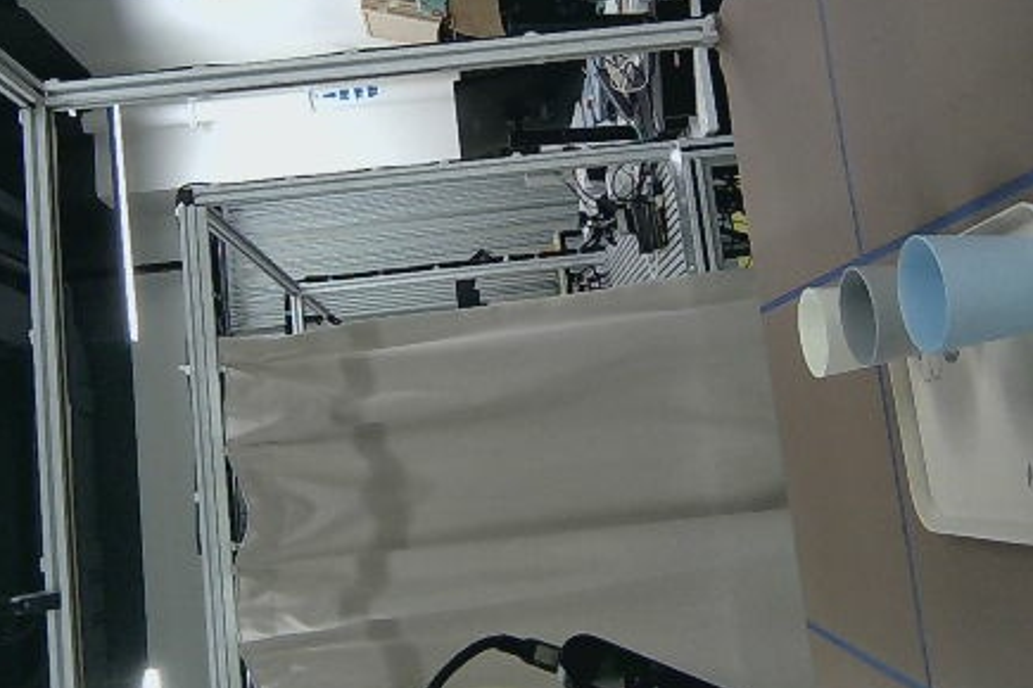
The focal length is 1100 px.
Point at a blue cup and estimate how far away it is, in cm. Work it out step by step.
Position in the image: (967, 288)
Edges: (979, 236), (979, 342)
Apparent span = 342 - 236 = 106 px
Actual span ~ 6.6 cm
Distance = focal length * actual span / apparent span = 1100 * 6.6 / 106 = 68.5 cm
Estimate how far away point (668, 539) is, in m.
1.952
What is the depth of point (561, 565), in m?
1.951
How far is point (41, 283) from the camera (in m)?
1.401
